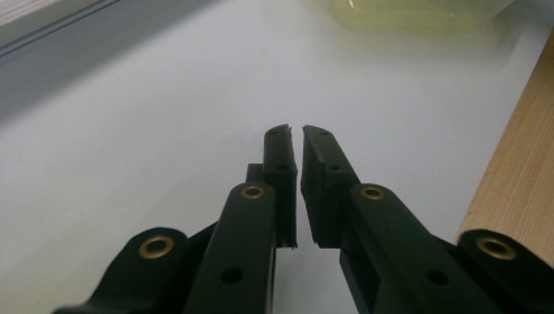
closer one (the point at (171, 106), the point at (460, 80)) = point at (171, 106)
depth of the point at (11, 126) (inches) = 5.5
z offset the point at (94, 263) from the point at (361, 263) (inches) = 1.9
